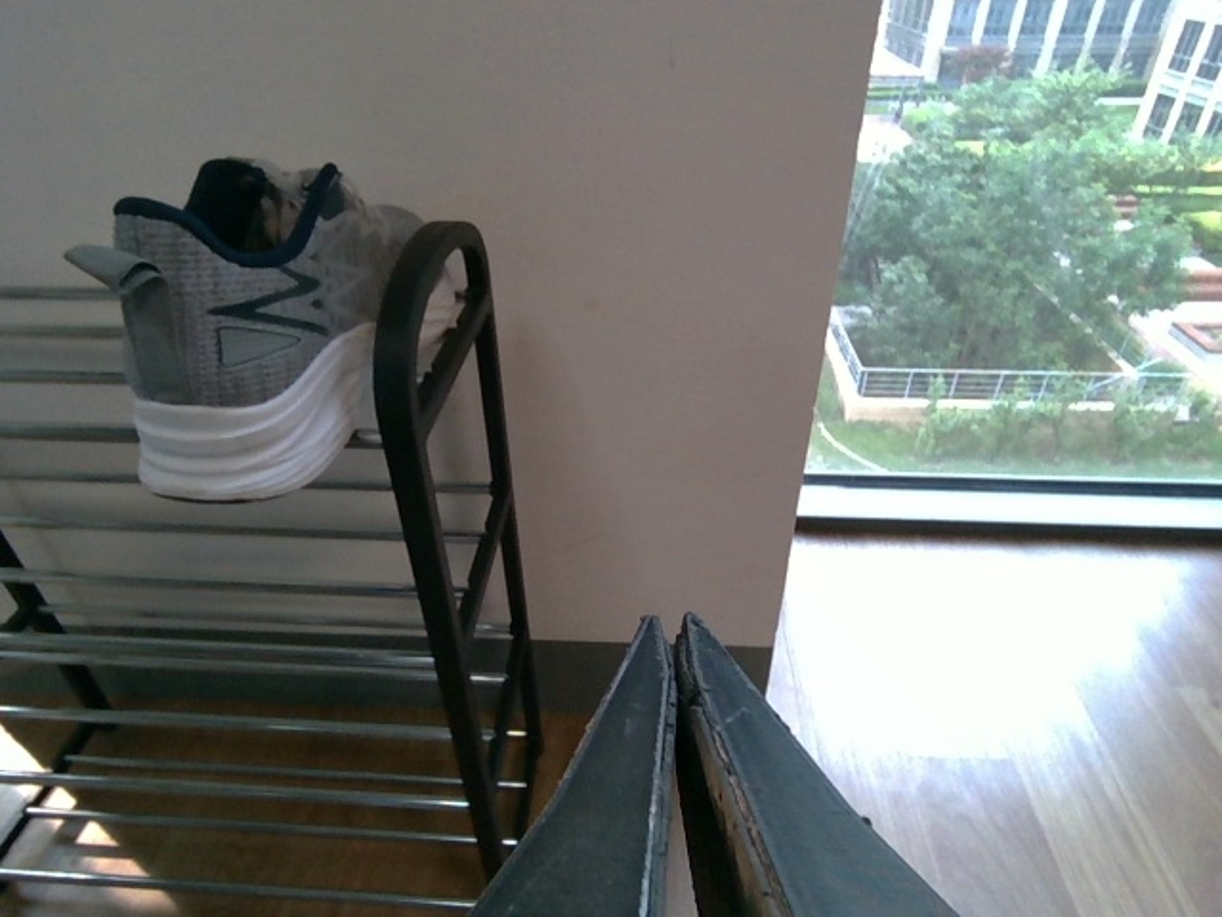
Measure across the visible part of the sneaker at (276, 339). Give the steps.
Real size ≈ 13.0 cm
Opposite edges: (218, 161), (320, 471)
Size in pixels = √((320 - 218)² + (471 - 161)²) = 326 px
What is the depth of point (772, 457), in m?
0.569
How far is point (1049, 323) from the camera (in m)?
0.976
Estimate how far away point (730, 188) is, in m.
0.448
